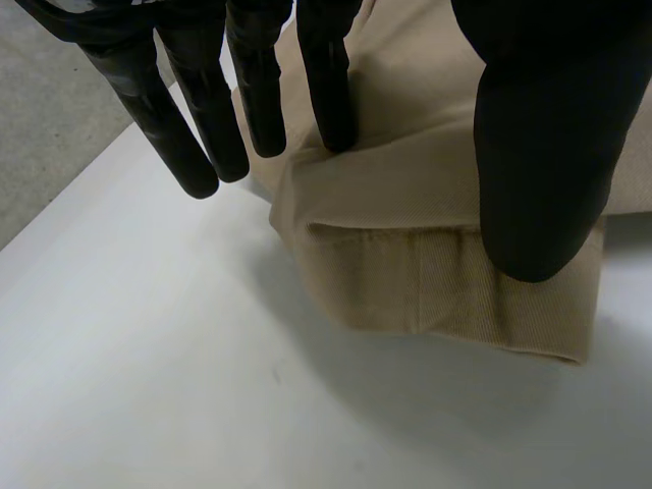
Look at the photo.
Operator: In this picture, how far from the camera is the spot at 49,142 (millimeters)?
Robot: About 516 mm.
Operator: Tell me the distance from the viewpoint to the spot at 95,127. Answer in millimeters.
Robot: Roughly 538 mm from the viewpoint.
Operator: Please report the distance between the lens and the spot at 75,60. Answer in millimeters.
Robot: It's 496 mm away.
Operator: What distance is the spot at 10,133 from the camera at (millimeters)?
Robot: Around 489 mm.
Operator: What is the direct line distance between the spot at 49,142 and the spot at 28,52 (millimeters)?
Robot: About 105 mm, straight-line.
Operator: how far away is the spot at 16,116 from the camera in this shot
Answer in millimeters.
Robot: Roughly 486 mm from the viewpoint.
Operator: What's the z-distance of the spot at 26,221 from the camera (millimeters)?
Robot: The camera is 531 mm from the spot at 26,221.
